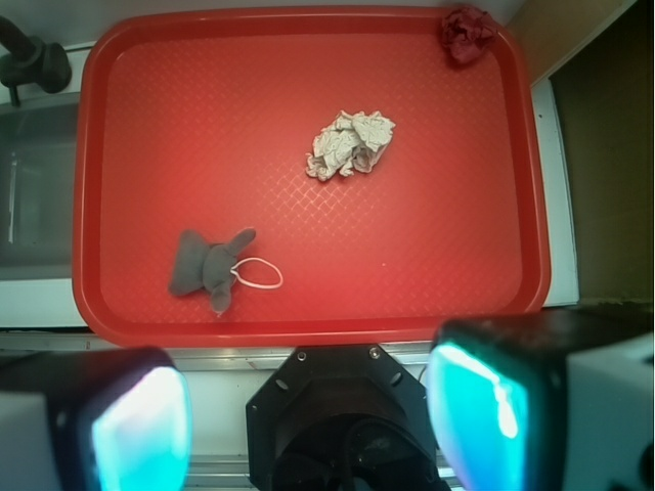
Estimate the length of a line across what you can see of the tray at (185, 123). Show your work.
Actual size ≈ 41.2 cm
Edge pixels: (75, 182), (539, 171)
Size in the image = √((539 - 75)² + (182 - 171)²) = 464 px
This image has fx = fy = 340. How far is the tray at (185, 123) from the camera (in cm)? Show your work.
Depth = focal length · actual size / size in the image = 340 · 41.2 / 464 = 30.2 cm
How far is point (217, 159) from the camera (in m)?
0.301
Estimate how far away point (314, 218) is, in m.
0.299
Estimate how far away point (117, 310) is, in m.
0.290
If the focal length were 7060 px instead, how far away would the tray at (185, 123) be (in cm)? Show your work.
Depth = focal length · actual size / size in the image = 7060 · 41.2 / 464 = 626.9 cm
